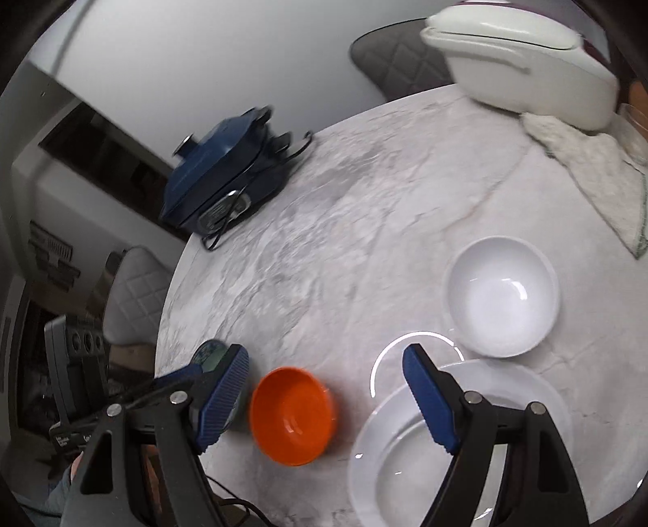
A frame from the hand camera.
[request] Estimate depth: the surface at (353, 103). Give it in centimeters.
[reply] Somewhere near 81.1 cm.
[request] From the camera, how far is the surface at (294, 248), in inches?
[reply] Looks like 16.2 in.
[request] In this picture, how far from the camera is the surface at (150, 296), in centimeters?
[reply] Approximately 93.7 cm.
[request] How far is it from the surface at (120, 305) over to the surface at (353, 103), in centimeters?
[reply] Roughly 128.0 cm.
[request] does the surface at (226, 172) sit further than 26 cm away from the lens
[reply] yes
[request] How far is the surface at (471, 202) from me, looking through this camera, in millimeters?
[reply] 274 mm.
